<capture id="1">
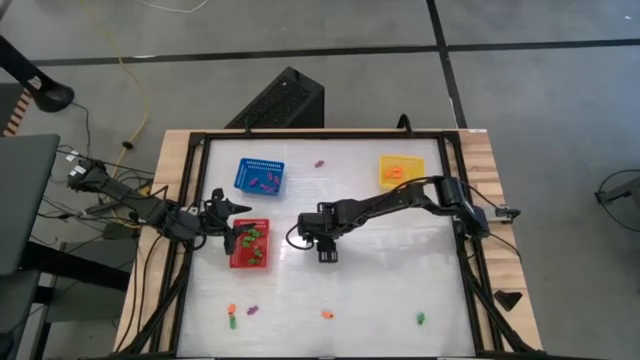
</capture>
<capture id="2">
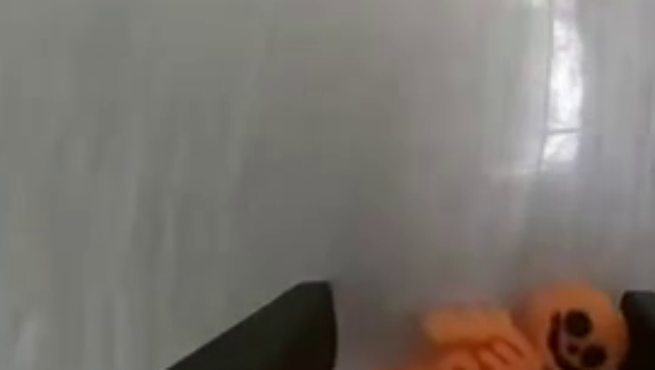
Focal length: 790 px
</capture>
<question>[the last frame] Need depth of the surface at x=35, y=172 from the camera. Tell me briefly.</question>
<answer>Depth: 4.5in.</answer>
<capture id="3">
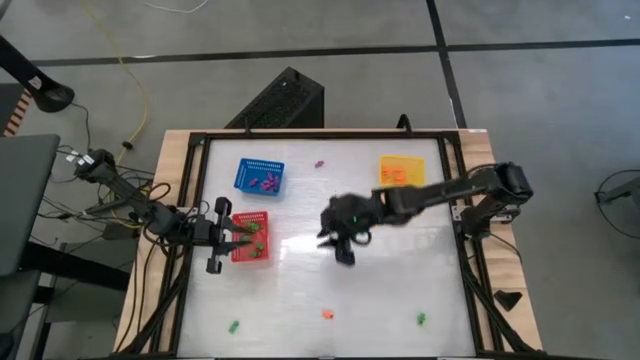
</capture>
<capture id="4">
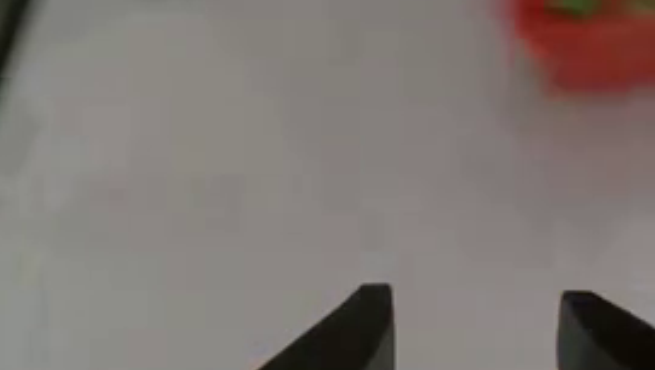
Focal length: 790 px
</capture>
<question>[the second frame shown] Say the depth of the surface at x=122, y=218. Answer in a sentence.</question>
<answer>I'd say 4.5in.</answer>
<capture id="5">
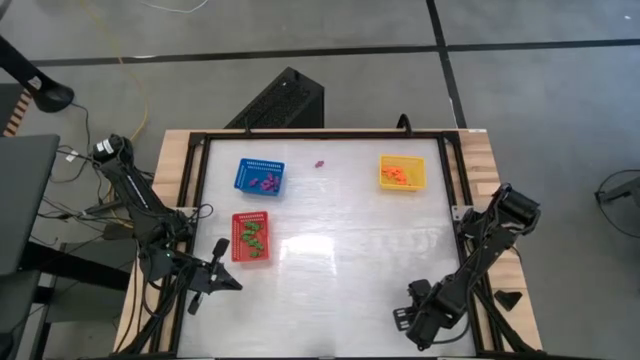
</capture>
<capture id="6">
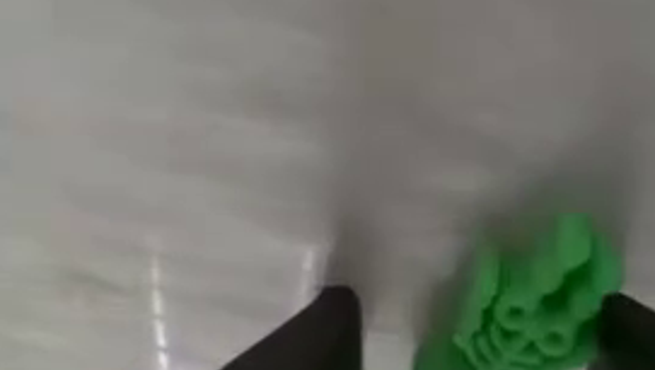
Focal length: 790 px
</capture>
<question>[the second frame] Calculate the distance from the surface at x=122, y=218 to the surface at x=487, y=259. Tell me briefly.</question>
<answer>Just about 2.1in.</answer>
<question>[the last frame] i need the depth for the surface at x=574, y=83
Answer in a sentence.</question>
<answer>That's 3.6in.</answer>
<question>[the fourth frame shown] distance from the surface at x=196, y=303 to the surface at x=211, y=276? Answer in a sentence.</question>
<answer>I get 0.5in.</answer>
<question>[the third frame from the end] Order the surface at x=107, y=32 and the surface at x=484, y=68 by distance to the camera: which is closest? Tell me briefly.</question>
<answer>The surface at x=484, y=68, it seems.</answer>
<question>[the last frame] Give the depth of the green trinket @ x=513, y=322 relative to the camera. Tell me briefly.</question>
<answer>Roughly 3.8in from the viewpoint.</answer>
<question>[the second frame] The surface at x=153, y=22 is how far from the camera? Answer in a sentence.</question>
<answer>That's 4.4in.</answer>
